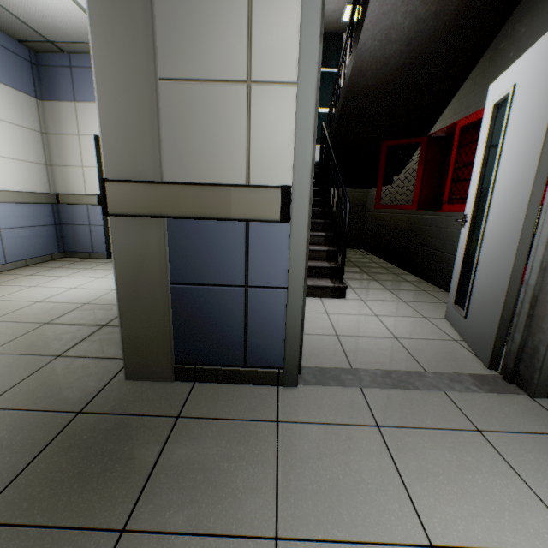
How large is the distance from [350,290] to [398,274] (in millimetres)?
1555

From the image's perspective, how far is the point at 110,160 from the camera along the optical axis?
1357 millimetres

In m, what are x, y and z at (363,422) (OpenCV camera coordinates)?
(0.45, 0.75, 1.39)

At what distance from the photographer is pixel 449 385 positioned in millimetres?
1695

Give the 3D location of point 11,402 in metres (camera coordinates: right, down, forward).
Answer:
(-1.37, 0.67, 1.43)

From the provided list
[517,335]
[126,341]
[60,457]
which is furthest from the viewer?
[517,335]

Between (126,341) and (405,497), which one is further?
(126,341)

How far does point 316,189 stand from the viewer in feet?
16.4

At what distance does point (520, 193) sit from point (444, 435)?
1.51 meters

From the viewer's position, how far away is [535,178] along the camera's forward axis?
5.19 ft

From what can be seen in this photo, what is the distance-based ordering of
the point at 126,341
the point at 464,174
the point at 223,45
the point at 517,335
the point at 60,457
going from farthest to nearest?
the point at 464,174
the point at 517,335
the point at 126,341
the point at 223,45
the point at 60,457

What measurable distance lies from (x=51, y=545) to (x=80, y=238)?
5.27m

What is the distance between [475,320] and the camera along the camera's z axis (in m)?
2.11

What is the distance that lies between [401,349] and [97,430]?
2013mm

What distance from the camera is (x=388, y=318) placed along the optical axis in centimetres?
276

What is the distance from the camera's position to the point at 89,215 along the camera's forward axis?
4922 mm

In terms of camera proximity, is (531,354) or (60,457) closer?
(60,457)

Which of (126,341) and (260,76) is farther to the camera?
(126,341)

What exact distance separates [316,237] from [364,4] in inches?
104

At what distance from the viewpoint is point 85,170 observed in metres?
4.74

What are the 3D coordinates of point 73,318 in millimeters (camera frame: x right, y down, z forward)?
(-1826, 401, 2492)

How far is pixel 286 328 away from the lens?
154cm

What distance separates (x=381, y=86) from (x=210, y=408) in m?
4.29
